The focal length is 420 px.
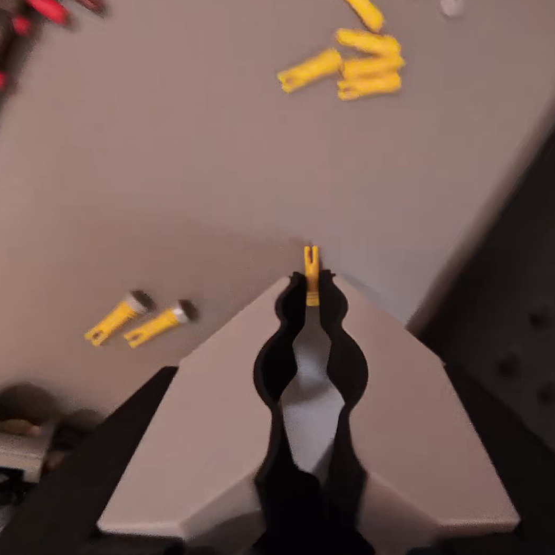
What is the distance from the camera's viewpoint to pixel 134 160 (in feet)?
0.473

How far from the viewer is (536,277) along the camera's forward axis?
14.6 cm

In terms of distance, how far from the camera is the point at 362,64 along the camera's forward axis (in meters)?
0.146

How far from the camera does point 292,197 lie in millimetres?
152

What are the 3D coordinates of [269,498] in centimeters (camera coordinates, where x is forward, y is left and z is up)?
(6.7, 0.1, -3.7)

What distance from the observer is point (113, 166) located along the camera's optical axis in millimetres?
143

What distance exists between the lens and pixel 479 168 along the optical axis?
0.160m

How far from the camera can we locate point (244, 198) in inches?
5.89

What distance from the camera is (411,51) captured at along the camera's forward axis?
0.153 meters

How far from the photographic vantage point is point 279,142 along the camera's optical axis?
150mm

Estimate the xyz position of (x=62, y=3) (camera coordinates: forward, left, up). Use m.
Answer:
(0.138, 0.059, 0.076)

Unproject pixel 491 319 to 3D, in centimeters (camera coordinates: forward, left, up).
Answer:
(14.5, -7.8, -1.6)
